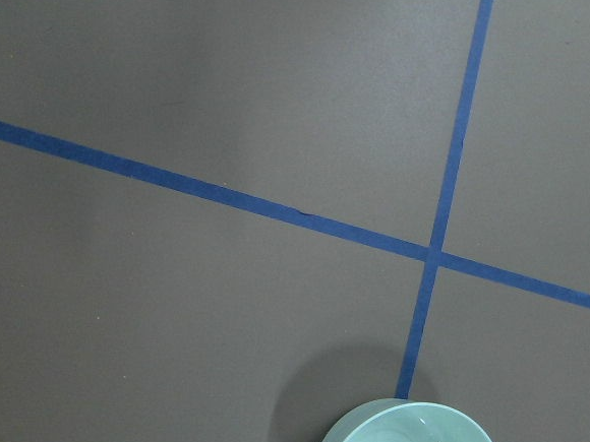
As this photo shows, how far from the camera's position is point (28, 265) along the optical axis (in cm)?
26.7

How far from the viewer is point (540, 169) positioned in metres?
0.34

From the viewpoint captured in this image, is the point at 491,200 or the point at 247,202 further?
the point at 491,200

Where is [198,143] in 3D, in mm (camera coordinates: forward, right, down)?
(290, -59, -47)

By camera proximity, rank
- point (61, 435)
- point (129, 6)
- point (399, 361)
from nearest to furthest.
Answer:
point (61, 435) → point (129, 6) → point (399, 361)

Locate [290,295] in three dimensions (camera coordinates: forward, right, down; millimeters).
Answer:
(298, -3, 47)

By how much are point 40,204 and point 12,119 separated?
0.05 meters

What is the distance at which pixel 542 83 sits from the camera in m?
0.35

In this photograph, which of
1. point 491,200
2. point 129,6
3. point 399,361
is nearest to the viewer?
point 129,6

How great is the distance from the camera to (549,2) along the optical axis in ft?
1.15

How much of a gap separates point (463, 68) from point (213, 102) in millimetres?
177

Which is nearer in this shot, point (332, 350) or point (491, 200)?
point (332, 350)

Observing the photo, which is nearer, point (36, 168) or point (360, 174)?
point (36, 168)

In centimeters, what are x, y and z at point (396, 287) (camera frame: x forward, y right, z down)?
(31.4, 6.8, 4.4)

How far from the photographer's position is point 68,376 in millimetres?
268

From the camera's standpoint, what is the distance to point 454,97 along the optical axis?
0.33 m

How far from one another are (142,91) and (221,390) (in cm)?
18.6

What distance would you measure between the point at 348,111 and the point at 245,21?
0.09 metres

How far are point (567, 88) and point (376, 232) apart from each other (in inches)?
7.39

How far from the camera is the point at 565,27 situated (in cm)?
35.3

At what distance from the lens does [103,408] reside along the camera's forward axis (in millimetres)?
271

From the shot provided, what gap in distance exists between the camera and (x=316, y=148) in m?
0.31

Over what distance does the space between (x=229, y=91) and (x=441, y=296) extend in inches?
7.67
